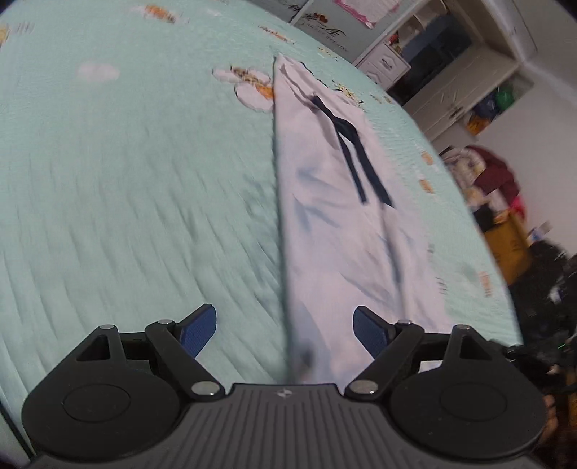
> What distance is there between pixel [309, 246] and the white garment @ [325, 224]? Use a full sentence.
The distance from pixel [309, 246] to the white garment @ [325, 224] is 4.1 centimeters.
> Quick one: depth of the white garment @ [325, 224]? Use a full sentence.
The distance from the camera to the white garment @ [325, 224] comes out to 25.2 centimeters.
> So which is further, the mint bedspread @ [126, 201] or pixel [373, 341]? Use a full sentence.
Checking the mint bedspread @ [126, 201] against pixel [373, 341], the farther from the camera turns out to be the mint bedspread @ [126, 201].
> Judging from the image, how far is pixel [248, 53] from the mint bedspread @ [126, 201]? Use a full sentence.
As the crow flies, pixel [248, 53] to the mint bedspread @ [126, 201] is 44.3 centimeters.
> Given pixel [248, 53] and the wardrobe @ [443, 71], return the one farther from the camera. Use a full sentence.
Between pixel [248, 53] and the wardrobe @ [443, 71], the more distant from the lens is the wardrobe @ [443, 71].
